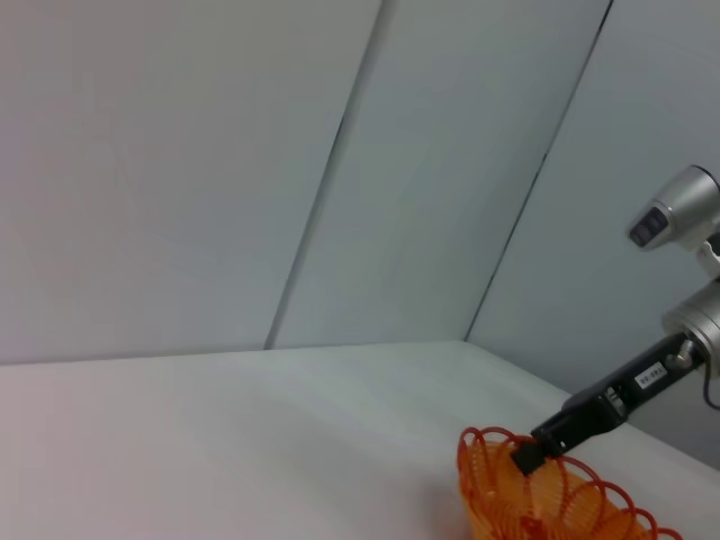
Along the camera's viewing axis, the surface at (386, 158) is 62.7 cm out.
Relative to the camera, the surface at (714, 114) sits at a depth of 78.4 cm.
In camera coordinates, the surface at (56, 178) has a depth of 40.4 cm.
